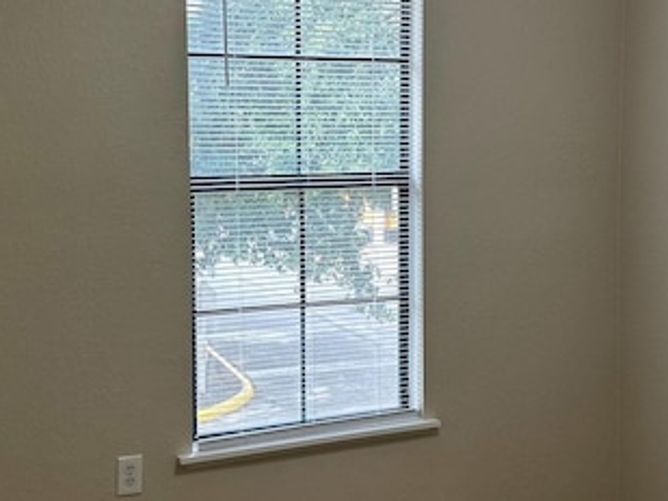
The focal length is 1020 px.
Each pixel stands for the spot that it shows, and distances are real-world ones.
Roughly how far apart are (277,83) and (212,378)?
2.93 feet

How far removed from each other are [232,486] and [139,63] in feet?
4.14

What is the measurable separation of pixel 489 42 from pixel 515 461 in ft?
4.58

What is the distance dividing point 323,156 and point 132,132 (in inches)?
23.1

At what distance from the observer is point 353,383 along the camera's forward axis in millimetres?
3215

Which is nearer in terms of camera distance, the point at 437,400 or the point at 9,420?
the point at 9,420

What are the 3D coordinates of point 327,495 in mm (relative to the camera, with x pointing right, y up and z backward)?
(-20, -753, -3170)

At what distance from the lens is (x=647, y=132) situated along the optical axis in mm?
3358

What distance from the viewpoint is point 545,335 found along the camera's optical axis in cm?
343

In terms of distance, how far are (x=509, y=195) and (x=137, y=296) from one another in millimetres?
1248

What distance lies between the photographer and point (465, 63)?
126 inches

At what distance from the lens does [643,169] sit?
3.39m

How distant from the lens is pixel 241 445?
303cm

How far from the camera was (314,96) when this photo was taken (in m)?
3.04

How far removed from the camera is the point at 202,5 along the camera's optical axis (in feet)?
9.36

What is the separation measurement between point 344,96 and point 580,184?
91 cm

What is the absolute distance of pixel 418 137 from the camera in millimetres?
3165

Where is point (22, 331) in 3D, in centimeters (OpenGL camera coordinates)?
(-84, -22, -275)

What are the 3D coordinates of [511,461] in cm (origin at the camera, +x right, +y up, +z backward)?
(59, -70, -344)

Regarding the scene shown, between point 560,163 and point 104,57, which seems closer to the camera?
point 104,57

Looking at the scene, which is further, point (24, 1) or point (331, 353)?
point (331, 353)
